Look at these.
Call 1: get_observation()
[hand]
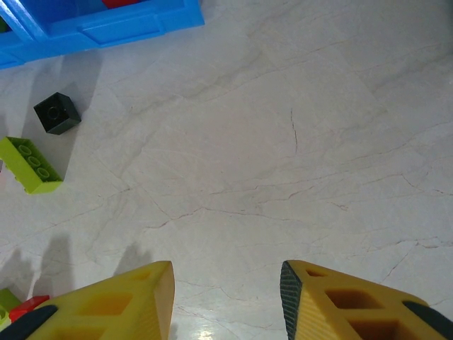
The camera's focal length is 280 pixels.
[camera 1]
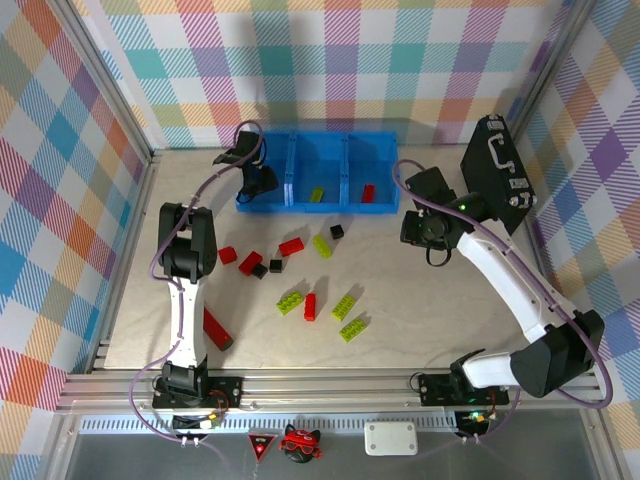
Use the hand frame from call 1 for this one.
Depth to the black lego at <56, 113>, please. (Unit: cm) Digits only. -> 28.6
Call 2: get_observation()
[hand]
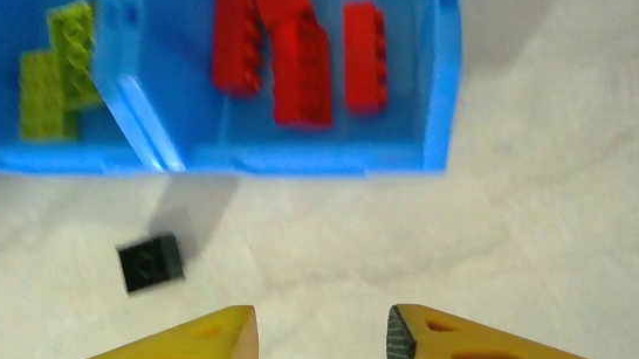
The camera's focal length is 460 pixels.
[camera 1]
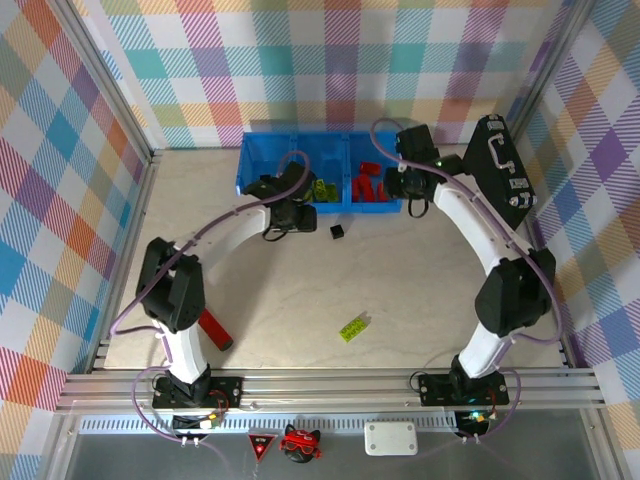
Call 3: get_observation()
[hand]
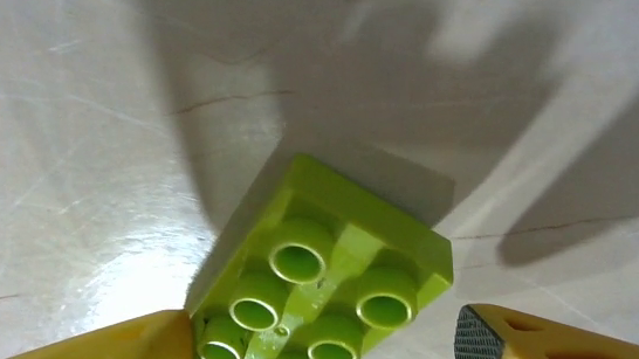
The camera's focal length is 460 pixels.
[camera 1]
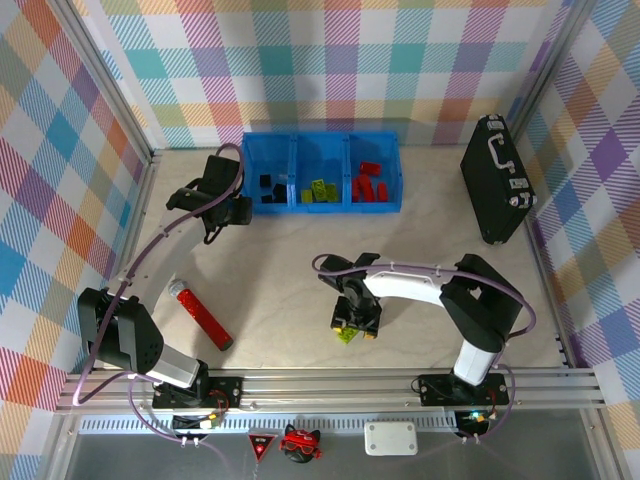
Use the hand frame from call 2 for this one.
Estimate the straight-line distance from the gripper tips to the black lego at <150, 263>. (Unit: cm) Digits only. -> 22.4
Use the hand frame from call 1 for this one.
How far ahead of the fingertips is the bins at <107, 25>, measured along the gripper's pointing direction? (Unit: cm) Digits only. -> 21.3
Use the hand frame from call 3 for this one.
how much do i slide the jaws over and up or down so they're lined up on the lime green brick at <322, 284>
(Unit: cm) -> left: 0.0 and up: 1.6
